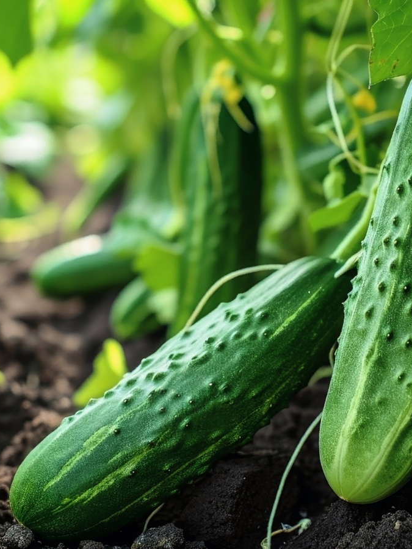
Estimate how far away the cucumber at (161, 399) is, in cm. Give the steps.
Opposite edges: (22, 524), (354, 271)
Physical size ≈ 14.8 cm
Apparent size = √((354 − 22)² + (524 − 271)²) = 417 px
Focal length ≈ 1550 px
Depth = focal length × physical size ÷ apparent size = 1550 × 14.8 ÷ 417 = 55.0 cm
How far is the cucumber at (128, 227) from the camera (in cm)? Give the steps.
Opposite edges: (32, 278), (167, 147)
Physical size ≈ 10.5 cm
Apparent size = √((167 − 32)² + (278 − 147)²) = 188 px
Depth = focal length × physical size ÷ apparent size = 1550 × 10.5 ÷ 188 = 86.6 cm
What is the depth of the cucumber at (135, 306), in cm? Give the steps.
Opposite edges: (128, 283), (144, 335)
Physical size ≈ 2.7 cm
Apparent size = √((144 − 128)² + (335 − 283)²) = 54 px
Depth = focal length × physical size ÷ apparent size = 1550 × 2.7 ÷ 54 = 77.5 cm
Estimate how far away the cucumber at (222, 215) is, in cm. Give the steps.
Opposite edges: (225, 104), (204, 313)
Physical size ≈ 9.2 cm
Apparent size = √((225 − 204)² + (313 − 104)²) = 210 px
Depth = focal length × physical size ÷ apparent size = 1550 × 9.2 ÷ 210 = 67.9 cm
